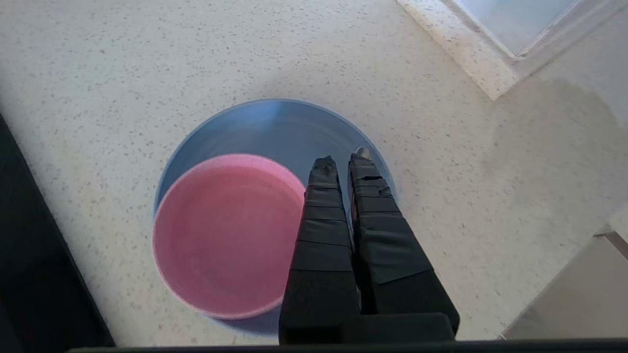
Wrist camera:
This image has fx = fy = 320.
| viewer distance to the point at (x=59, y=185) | 27 centimeters |
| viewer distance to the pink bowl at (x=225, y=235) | 26 centimeters |
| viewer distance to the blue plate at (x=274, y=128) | 30 centimeters |
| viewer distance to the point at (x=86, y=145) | 28 centimeters |
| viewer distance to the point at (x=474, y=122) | 34 centimeters |
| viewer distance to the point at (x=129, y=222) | 27 centimeters |
